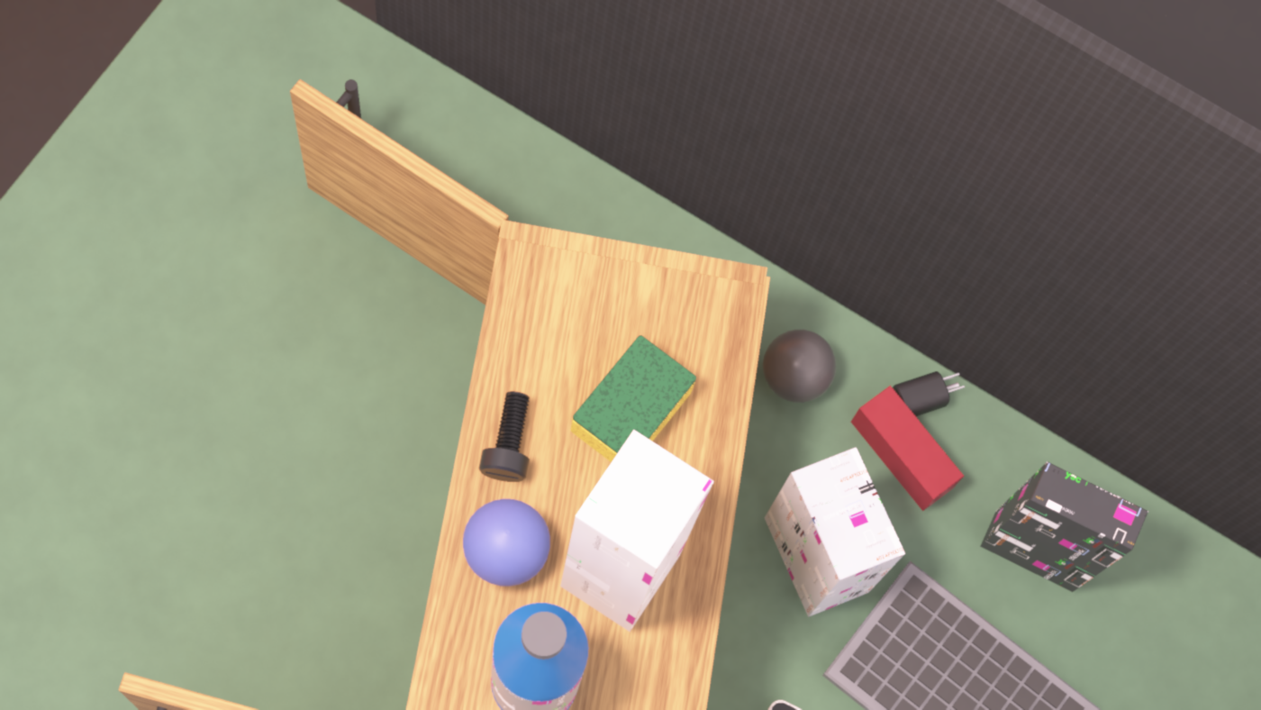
### What's the range from the camera to the box at (632, 530) (meters)?
About 1.3 m.

### camera to the spot at pixel (600, 678) distance pls
(in meters)
About 1.5 m.

### Please report the distance between the lens and the sponge at (632, 398). (in meters)
About 1.6 m.

### For my depth test, please say which of the spot at pixel (1257, 341) and the spot at pixel (595, 414) is the farther object.
The spot at pixel (1257, 341).

